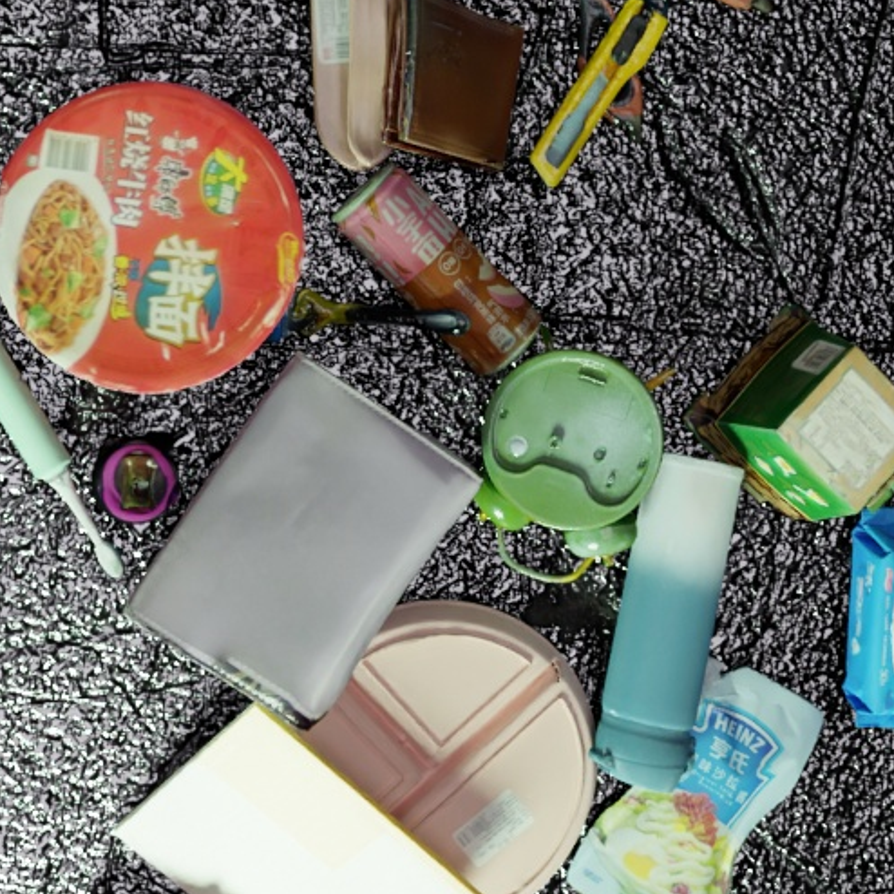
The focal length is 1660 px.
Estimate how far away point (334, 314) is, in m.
1.062
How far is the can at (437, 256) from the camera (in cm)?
108.3
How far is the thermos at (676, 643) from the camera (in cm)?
110.0
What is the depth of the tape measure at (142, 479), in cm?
106.3
